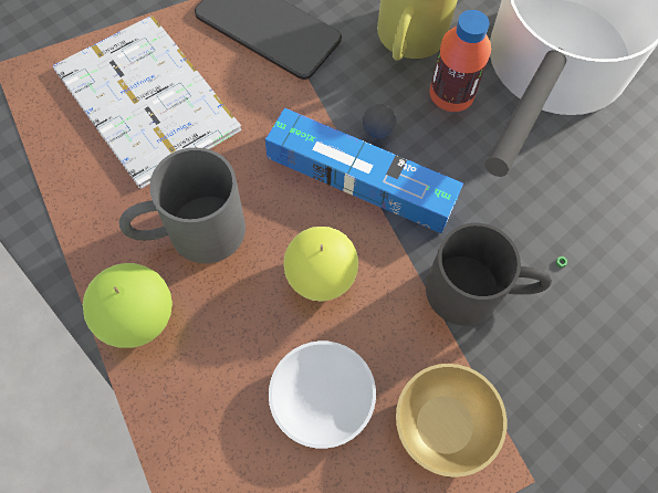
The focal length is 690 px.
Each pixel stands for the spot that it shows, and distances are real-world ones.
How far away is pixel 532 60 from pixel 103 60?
45.6cm

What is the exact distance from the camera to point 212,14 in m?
0.791

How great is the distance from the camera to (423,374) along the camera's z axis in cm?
60.5

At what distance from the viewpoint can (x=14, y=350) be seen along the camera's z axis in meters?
1.328

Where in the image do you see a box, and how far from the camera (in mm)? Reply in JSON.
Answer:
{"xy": [363, 170], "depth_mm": 682}

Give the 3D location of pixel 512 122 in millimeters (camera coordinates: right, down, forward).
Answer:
(165, -112, 619)

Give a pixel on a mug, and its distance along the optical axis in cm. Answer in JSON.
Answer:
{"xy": [192, 196], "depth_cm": 69.5}

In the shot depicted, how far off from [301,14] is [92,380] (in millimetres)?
833

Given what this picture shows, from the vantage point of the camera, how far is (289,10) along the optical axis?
0.797 meters

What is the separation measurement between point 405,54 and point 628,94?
0.257 metres

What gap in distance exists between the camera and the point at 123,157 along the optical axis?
0.714m

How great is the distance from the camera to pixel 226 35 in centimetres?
78.8

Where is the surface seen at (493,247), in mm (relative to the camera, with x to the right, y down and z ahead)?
(154, 1, 641)

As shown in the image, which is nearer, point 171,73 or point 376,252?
point 376,252

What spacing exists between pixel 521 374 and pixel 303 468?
8.60 inches

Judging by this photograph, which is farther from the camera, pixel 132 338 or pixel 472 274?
pixel 472 274

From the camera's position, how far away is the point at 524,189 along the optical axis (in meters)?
0.722

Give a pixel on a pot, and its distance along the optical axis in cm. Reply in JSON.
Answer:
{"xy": [578, 28], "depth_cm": 80.5}

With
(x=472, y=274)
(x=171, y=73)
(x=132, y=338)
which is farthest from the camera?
(x=171, y=73)

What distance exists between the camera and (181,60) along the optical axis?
764 mm
